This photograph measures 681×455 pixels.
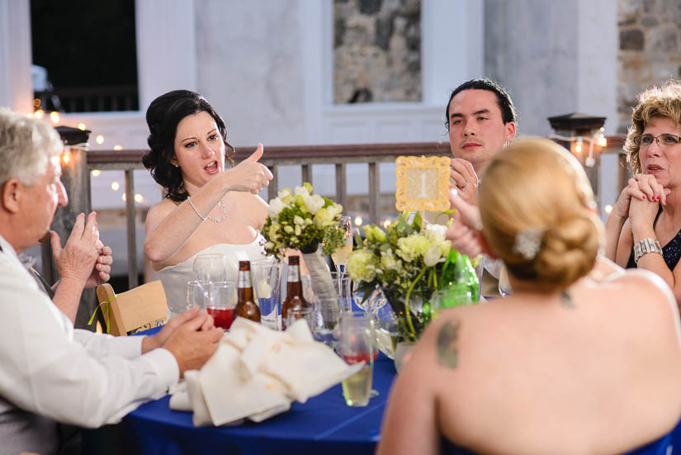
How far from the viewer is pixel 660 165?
251 cm

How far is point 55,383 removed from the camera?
141 cm

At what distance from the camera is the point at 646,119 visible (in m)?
2.55

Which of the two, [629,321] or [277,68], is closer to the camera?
[629,321]

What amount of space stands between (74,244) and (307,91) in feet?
18.7

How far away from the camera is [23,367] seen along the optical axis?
1.41 meters

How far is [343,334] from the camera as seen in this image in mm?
1519

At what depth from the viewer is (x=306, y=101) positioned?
741cm

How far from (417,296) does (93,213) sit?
1.09 metres

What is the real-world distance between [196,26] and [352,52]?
89.2 inches

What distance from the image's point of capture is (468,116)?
2992 millimetres

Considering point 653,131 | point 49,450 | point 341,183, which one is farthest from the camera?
point 341,183

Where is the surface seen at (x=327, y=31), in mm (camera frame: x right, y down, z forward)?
(-155, -2293, 8297)

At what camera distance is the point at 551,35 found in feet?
22.7

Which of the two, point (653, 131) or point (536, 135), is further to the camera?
point (536, 135)

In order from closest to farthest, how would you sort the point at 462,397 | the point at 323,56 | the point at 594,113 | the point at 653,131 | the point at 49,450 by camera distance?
the point at 462,397, the point at 49,450, the point at 653,131, the point at 594,113, the point at 323,56

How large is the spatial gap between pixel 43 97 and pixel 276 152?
17.2ft

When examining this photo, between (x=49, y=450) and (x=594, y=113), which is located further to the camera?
(x=594, y=113)

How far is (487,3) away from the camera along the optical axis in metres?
8.38

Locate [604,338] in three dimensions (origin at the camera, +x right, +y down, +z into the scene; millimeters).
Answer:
(417, 176, 1118)

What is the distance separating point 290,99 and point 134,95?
3473 millimetres

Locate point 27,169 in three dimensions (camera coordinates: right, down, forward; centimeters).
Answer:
(-68, -13, 155)

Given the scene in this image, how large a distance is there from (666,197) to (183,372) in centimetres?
183
